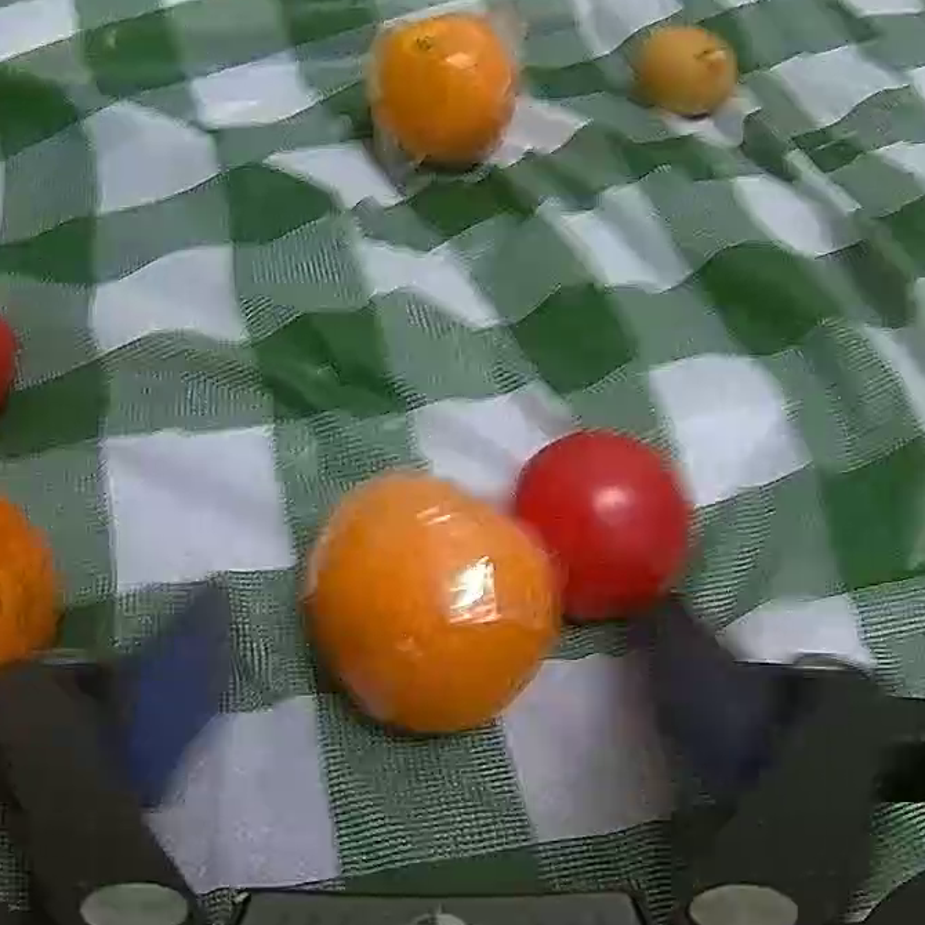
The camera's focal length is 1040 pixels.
[request] Which direction of camera yaw, right or left, would bring the yellow fruit @ [684, 69] closer to the middle of the image?
[reply] Right.
[request] To put the yellow fruit @ [684, 69] at the image centre by turning the camera, should the camera turn right or left?
[reply] Right.
